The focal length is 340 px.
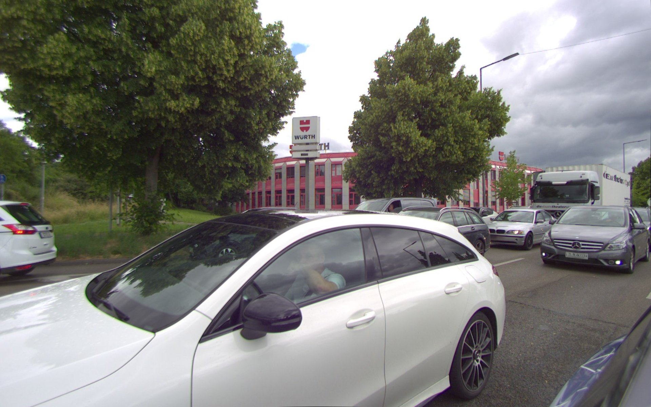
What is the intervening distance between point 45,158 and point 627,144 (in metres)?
64.9

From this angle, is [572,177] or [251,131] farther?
[572,177]

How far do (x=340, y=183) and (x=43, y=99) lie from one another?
3152 cm

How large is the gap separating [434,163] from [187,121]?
12.4m

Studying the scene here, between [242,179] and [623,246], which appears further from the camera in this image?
[242,179]

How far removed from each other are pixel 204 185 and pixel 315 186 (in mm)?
28597

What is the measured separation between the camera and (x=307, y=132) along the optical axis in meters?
27.0

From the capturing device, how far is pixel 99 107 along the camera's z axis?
9.93 metres

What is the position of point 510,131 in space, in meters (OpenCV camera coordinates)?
(10.68, -3.68, 18.99)

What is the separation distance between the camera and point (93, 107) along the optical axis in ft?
30.4

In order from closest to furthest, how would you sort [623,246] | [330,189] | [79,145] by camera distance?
[623,246], [79,145], [330,189]

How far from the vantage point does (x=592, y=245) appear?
25.0 feet

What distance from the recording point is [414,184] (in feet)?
70.5

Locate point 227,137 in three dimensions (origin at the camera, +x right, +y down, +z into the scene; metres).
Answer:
(-3.14, -2.00, 11.21)

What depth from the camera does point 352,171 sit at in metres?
20.5

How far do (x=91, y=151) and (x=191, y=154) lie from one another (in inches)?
142

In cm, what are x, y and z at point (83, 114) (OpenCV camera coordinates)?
(-647, -223, 915)

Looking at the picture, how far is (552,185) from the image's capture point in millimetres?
18440

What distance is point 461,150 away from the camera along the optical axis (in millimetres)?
16887

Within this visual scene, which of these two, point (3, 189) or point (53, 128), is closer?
point (53, 128)

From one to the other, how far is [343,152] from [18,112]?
3197 centimetres

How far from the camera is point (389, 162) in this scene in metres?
18.6

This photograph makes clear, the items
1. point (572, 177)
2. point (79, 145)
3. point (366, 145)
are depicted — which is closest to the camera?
point (79, 145)
